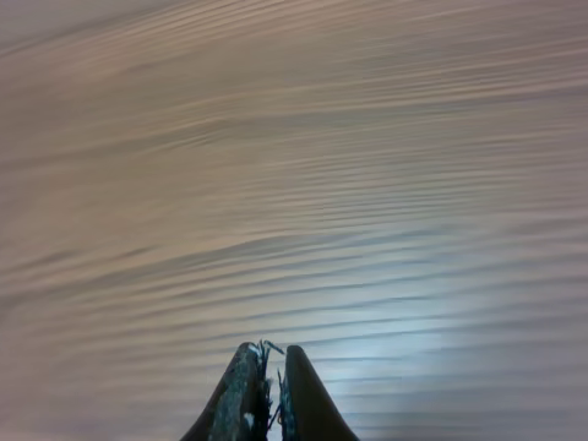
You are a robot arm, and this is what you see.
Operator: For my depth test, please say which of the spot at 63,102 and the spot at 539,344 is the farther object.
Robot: Out of the spot at 63,102 and the spot at 539,344, the one further from the camera is the spot at 63,102.
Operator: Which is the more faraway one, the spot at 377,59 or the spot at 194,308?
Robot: Of the spot at 377,59 and the spot at 194,308, the more distant from the viewpoint is the spot at 377,59.
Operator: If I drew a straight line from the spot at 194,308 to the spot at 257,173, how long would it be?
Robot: The Euclidean distance from the spot at 194,308 to the spot at 257,173 measures 10.2 cm.
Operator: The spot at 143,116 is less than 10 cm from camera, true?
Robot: No
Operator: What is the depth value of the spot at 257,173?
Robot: The camera's distance to the spot at 257,173 comes out to 28.2 cm.
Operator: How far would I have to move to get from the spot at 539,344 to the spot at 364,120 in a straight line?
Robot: As the crow flies, the spot at 539,344 to the spot at 364,120 is 17.0 cm.
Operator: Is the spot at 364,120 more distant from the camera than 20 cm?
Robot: Yes
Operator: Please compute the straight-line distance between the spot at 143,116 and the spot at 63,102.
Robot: Between the spot at 143,116 and the spot at 63,102, the distance is 10.1 cm.
